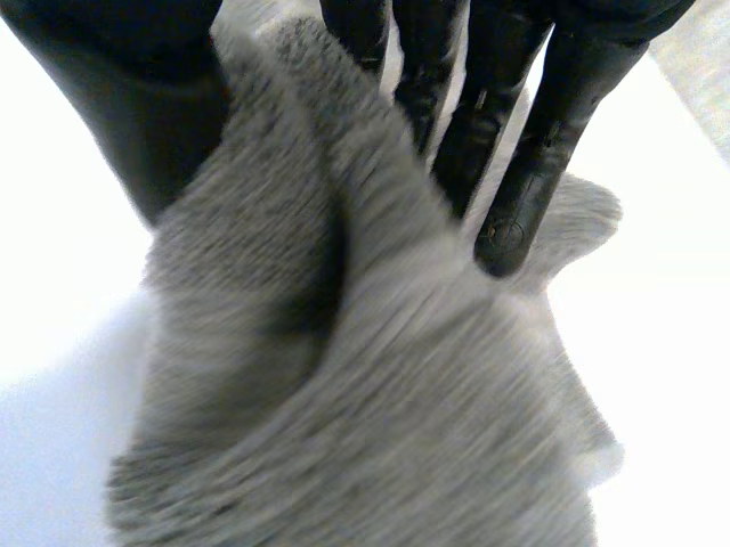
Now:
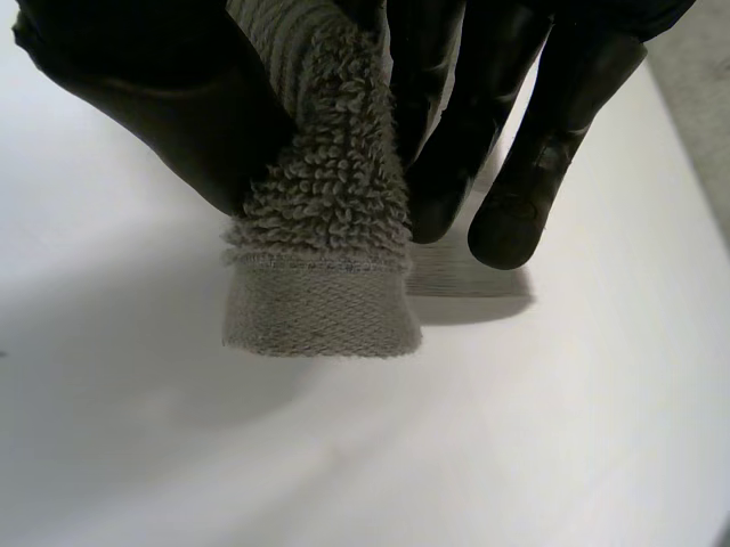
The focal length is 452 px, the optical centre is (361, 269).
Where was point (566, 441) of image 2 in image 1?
out of view
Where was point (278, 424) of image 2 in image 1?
out of view
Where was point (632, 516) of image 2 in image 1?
out of view
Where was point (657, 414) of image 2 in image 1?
out of view
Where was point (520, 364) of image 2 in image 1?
out of view
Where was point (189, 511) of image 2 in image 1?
out of view
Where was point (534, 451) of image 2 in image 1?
out of view
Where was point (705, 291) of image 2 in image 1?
out of view
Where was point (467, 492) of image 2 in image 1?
out of view
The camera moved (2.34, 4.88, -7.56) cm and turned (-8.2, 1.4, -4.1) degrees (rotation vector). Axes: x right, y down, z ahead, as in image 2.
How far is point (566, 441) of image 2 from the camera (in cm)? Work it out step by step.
In image 1: out of view, so can't triangulate
Depth: about 32.3 cm
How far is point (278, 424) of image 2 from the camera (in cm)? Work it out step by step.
In image 1: out of view, so can't triangulate
Depth: about 21.3 cm
